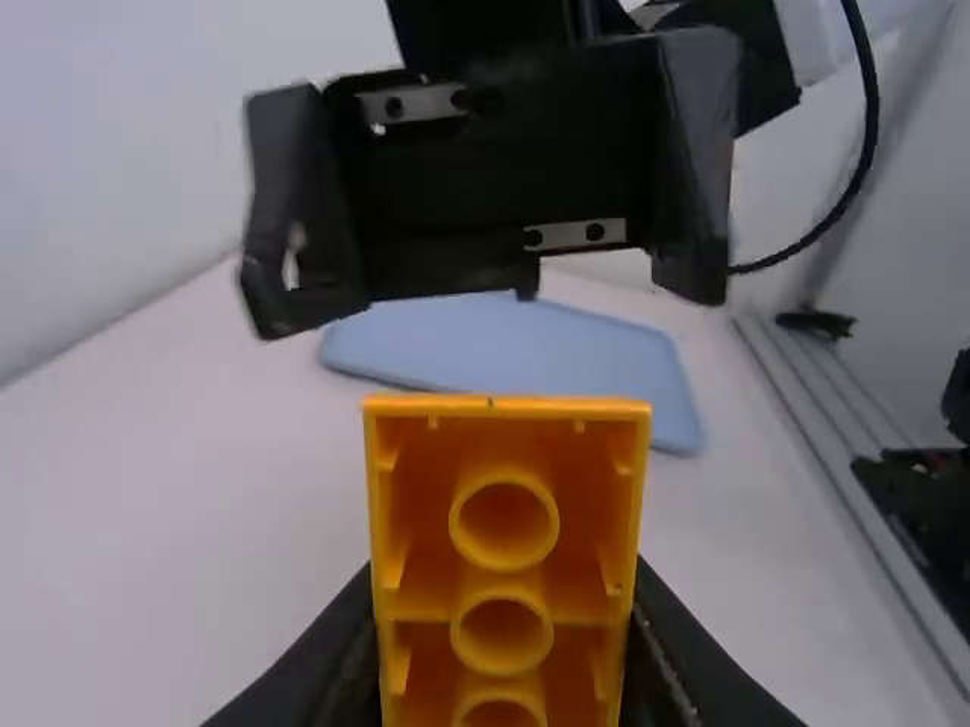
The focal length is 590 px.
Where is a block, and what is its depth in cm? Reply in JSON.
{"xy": [508, 562], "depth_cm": 7.3}
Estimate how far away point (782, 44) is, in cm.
22.8
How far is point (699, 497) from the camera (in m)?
0.501
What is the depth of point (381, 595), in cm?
7.2
